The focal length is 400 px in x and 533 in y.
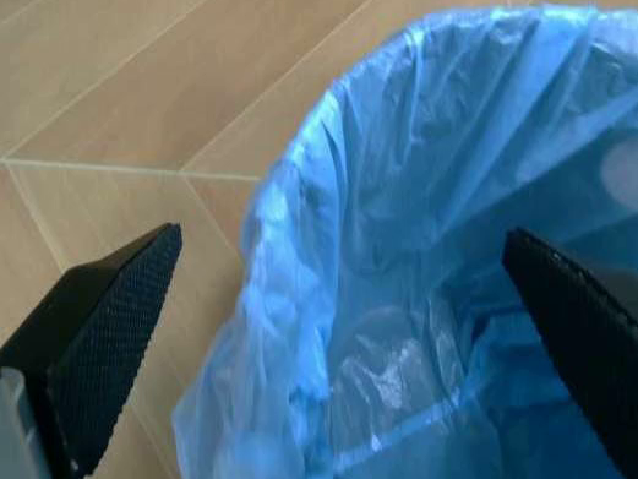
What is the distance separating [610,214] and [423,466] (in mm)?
214

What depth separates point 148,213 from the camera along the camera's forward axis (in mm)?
413

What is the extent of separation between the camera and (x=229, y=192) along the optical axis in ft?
1.391

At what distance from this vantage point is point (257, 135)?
446 millimetres

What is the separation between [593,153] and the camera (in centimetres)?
18.6

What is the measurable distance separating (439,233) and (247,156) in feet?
0.789

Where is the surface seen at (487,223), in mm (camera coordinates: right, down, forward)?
(109, -8, 257)

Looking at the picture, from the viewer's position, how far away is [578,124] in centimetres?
18.2

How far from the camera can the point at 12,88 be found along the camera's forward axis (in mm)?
447

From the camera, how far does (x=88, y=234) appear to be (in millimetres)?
402

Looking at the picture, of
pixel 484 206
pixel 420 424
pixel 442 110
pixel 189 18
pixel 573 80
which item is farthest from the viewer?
pixel 189 18

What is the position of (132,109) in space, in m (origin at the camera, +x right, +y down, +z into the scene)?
(-0.214, -0.112, 0.447)

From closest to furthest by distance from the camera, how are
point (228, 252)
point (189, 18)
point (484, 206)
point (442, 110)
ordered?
1. point (442, 110)
2. point (484, 206)
3. point (228, 252)
4. point (189, 18)

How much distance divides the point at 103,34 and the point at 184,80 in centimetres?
11.7

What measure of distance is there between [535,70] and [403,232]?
11.3 cm

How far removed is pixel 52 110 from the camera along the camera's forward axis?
1.449 ft

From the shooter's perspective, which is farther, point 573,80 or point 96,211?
point 96,211

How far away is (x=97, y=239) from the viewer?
0.401 m

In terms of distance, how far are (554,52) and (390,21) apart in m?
0.368

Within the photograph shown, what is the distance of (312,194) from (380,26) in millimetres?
386

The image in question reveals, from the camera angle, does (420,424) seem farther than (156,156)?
No

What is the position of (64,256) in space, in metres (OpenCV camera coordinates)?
(-0.259, 0.013, 0.394)

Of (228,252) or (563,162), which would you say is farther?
(228,252)
